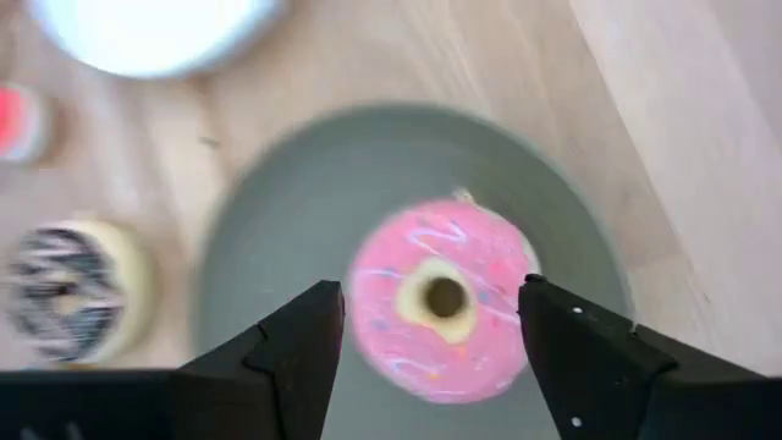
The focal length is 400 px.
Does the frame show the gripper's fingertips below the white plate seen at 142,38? yes
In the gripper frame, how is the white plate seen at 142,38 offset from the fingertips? 15.1 centimetres to the left / 7.5 centimetres up / 14.6 centimetres forward
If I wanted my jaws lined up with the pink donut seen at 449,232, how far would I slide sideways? 1.1 centimetres to the right
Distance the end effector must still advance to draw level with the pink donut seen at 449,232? 4.6 centimetres
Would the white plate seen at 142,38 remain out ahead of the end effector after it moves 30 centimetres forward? no
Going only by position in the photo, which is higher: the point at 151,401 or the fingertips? the fingertips
